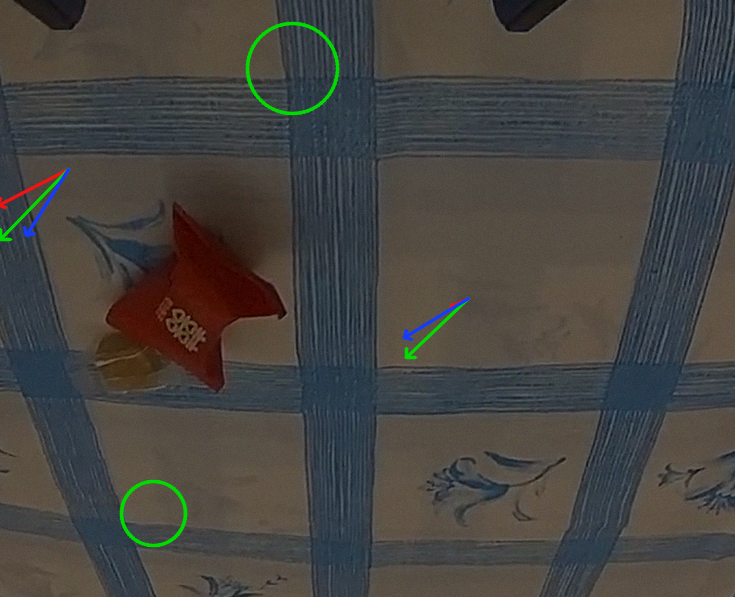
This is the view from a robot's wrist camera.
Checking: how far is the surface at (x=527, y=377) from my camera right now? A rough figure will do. Roughly 30 cm
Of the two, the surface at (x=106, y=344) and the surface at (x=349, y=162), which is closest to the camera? The surface at (x=349, y=162)
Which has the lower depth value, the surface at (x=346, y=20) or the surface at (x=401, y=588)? The surface at (x=346, y=20)
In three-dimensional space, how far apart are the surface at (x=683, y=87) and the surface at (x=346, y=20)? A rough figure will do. Roughly 10 cm
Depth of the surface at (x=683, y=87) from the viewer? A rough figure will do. Roughly 23 cm
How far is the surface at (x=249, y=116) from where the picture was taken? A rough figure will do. Roughly 24 cm
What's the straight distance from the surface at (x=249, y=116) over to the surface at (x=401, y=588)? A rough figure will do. Roughly 27 cm
